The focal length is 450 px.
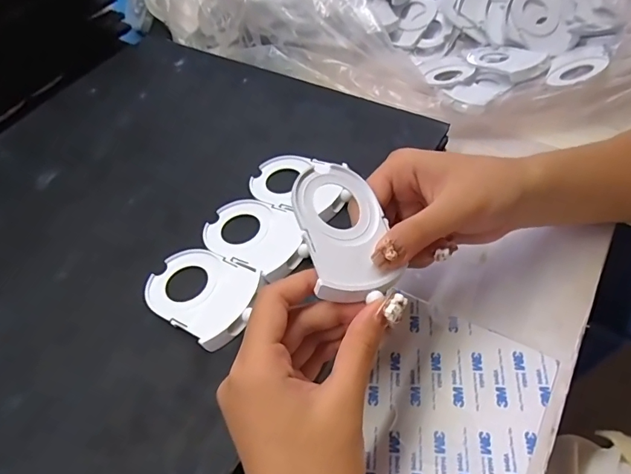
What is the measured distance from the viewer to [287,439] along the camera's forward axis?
7.58 inches

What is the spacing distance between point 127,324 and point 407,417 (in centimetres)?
18.8

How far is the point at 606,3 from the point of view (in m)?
0.442

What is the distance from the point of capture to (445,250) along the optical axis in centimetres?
25.5

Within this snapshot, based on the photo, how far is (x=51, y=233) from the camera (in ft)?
1.154

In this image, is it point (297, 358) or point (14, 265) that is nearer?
point (297, 358)

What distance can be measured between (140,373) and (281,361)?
0.110 meters

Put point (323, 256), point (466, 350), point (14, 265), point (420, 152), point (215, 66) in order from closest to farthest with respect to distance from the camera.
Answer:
point (323, 256) → point (420, 152) → point (466, 350) → point (14, 265) → point (215, 66)

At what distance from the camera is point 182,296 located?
11.89 inches

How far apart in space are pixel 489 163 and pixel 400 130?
13.8 centimetres

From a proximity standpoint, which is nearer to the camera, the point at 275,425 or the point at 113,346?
the point at 275,425

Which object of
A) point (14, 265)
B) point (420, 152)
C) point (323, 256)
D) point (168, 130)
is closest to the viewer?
point (323, 256)

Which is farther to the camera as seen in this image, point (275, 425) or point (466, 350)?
point (466, 350)

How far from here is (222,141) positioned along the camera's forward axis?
1.305 ft

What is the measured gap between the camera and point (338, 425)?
200 millimetres

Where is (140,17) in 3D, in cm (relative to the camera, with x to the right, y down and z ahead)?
(-22.0, -27.7, 58.1)

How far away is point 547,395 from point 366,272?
0.152 metres

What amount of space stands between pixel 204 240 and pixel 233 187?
0.054m

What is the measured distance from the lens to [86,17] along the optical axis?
50.1 centimetres

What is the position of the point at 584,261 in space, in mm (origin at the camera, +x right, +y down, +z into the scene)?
(206, 19, 329)

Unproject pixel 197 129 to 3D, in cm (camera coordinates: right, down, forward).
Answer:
(-10.6, -9.8, 41.3)

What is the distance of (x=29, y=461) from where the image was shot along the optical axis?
0.829ft

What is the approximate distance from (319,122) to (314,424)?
0.900 ft
